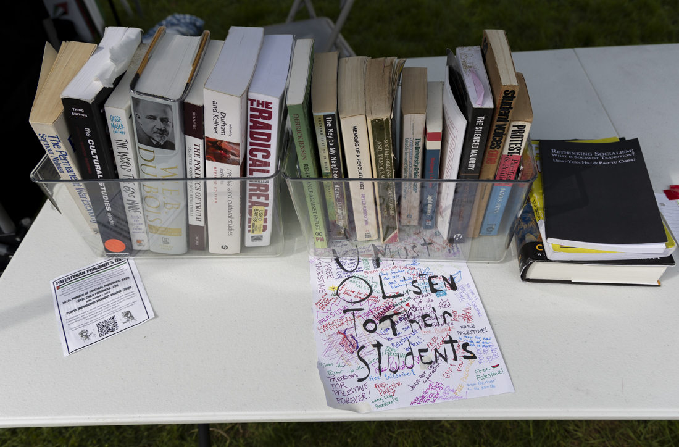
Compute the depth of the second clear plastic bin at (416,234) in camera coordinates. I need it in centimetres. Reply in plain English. The estimated depth of the second clear plastic bin at (416,234) from the camera is 67.8 cm.
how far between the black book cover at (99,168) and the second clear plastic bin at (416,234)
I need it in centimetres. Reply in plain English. The real-world distance between the black book cover at (99,168) and the second clear plastic bin at (416,234) is approximately 39.8 cm.
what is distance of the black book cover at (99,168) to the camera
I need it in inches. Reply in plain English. The camera is separated from the black book cover at (99,168) by 24.2 in.
